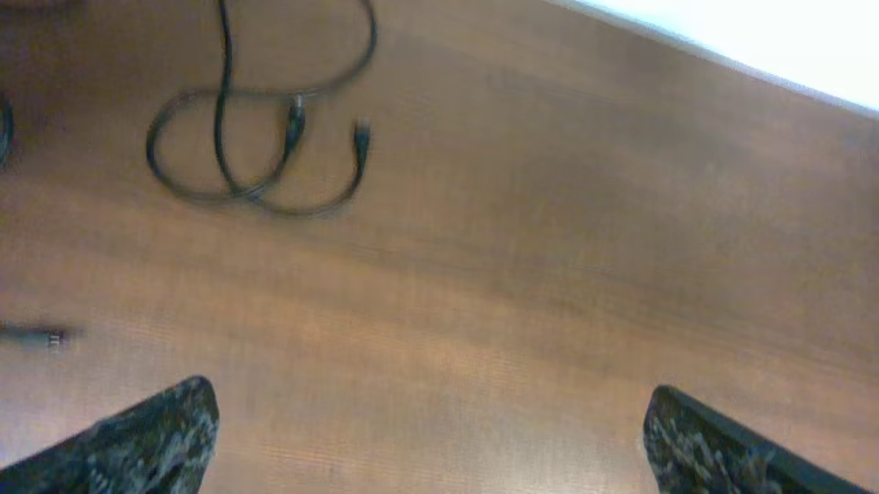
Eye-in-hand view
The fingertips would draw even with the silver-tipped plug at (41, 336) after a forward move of 8 in.
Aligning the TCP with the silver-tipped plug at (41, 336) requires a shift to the left.
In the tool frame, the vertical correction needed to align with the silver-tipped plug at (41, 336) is 5 in down.
